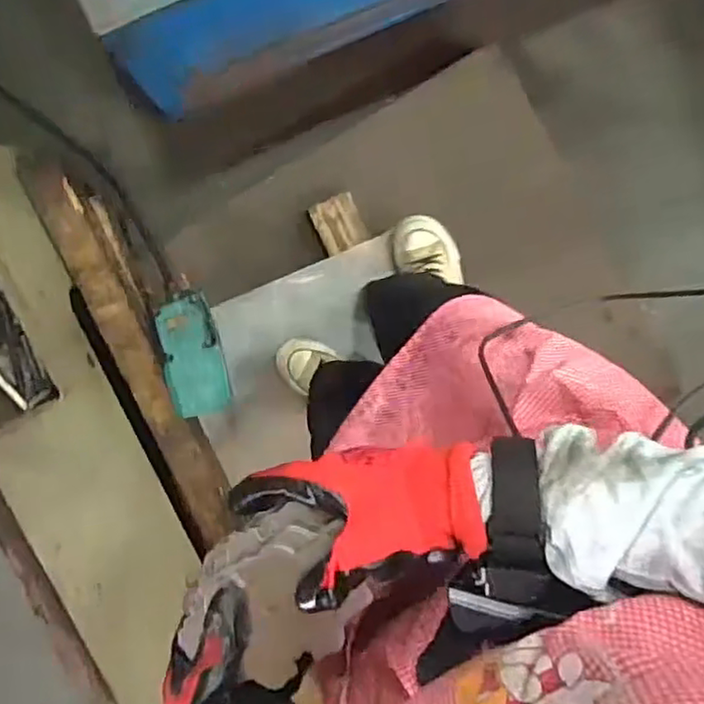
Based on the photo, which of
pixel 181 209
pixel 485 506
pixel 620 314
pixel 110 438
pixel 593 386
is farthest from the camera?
pixel 181 209

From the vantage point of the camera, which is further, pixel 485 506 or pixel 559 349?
pixel 559 349

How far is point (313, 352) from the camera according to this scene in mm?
1195

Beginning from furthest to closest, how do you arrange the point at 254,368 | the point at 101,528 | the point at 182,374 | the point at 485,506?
the point at 254,368 → the point at 182,374 → the point at 101,528 → the point at 485,506

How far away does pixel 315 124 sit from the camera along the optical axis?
143.0 cm

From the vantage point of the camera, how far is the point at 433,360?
0.700 metres

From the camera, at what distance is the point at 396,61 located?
1.336 meters

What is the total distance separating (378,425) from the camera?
71.9 cm

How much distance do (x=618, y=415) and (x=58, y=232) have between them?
93.7 cm

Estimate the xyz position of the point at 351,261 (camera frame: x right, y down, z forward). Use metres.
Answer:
(-0.002, -0.168, 1.206)

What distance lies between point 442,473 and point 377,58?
3.886 ft

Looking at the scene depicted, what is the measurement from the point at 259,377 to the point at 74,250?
40.1 cm

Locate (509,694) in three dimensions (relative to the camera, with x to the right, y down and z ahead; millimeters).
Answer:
(65, 143, 295)

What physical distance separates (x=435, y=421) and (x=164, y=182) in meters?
1.044

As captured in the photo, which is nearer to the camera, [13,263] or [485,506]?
[485,506]

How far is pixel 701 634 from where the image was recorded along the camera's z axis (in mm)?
301

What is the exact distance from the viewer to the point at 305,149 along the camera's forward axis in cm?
146.7

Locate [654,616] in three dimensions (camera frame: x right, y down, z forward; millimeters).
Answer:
(130, 114, 309)

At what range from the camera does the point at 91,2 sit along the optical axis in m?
0.625

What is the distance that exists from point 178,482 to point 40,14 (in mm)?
1024

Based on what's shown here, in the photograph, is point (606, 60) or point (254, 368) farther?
point (606, 60)

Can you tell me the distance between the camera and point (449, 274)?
3.793 ft

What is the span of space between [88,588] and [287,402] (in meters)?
0.575
